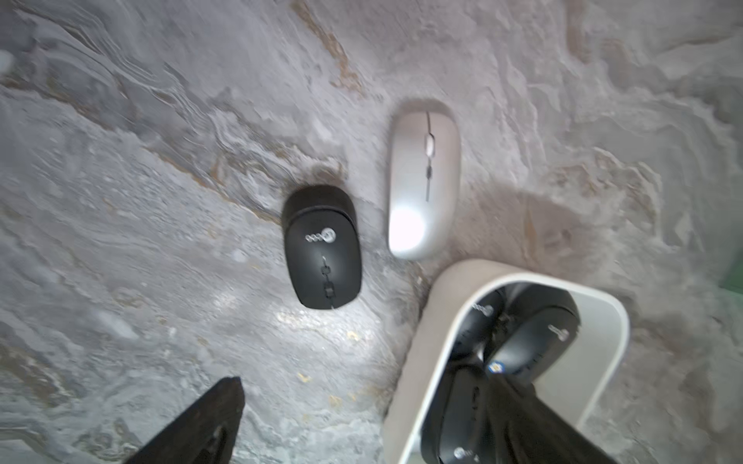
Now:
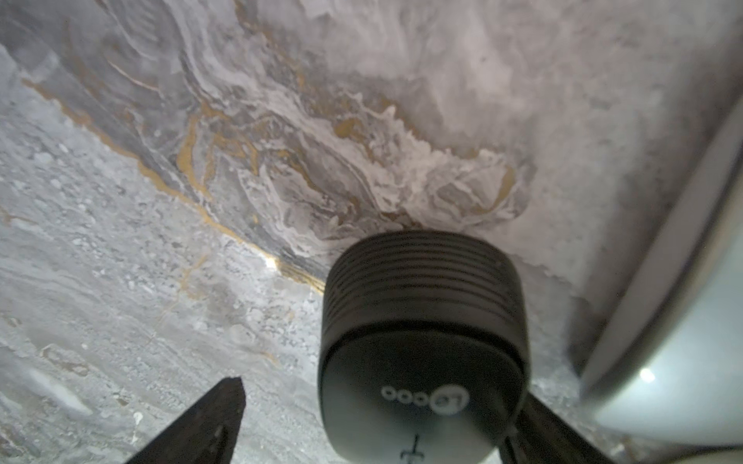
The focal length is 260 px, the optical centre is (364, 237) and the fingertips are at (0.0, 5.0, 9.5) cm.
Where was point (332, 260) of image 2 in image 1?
[280, 208]
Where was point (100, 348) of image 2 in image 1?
[154, 283]
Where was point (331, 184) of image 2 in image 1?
[277, 175]
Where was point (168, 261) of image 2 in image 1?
[202, 220]
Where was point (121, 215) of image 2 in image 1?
[179, 200]
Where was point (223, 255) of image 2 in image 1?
[230, 213]
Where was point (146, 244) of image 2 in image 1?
[191, 213]
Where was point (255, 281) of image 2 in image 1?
[246, 223]
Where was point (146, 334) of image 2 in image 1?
[185, 266]
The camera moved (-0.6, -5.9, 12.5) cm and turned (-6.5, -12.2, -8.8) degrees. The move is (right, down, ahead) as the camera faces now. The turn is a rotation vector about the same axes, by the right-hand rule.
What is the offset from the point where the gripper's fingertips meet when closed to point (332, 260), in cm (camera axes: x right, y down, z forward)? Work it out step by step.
Match in image 1: (280, 208)
Lens distortion: small
Without the rotation = (280, 208) rotated by (6.5, 12.2, 8.8) degrees = (344, 171)
Disparity in y = 171 - 260 = -89 px
Pixels from centre = 171 - 237 = -66 px
Depth = (focal length * move down - pixels from centre * move ahead) / disparity = (260 * (-5.9) - (-66) * 12.5) / (-89) = (-1534 - (-825)) / (-89) = -709 / (-89) = 8.0 cm
Right of the camera = (x - centre x) * depth / focal length = (332 - 364) * 8.0 / 260 = -1.0 cm
Down from the camera = (y - centre y) * depth / focal length = (260 - 237) * 8.0 / 260 = 0.7 cm
From the fingertips = (right, down, depth) - fingertips = (-1.0, 0.7, 8.0) - (0.0, 5.0, 9.5) = (-1.0, -4.3, -1.5) cm
Between the fingers? no
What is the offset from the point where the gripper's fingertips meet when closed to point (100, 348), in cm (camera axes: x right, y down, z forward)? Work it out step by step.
Match in image 1: (154, 283)
Lens distortion: small
Without the rotation = (154, 283) rotated by (6.5, 12.2, 8.8) degrees = (232, 225)
Disparity in x = 232 - 100 = 132 px
Pixels from centre = 232 - 364 = -132 px
Depth = (focal length * move right - pixels from centre * move ahead) / disparity = (260 * (-0.6) - (-132) * 12.5) / 132 = (-156 - (-1650)) / 132 = 1494 / 132 = 11.3 cm
Right of the camera ~ -11.5 cm
Down from the camera ~ 4.5 cm
From the fingertips = (right, down, depth) - fingertips = (-11.5, 4.5, 11.3) - (0.0, 5.0, 9.5) = (-11.5, -0.5, 1.8) cm
Between the fingers? no
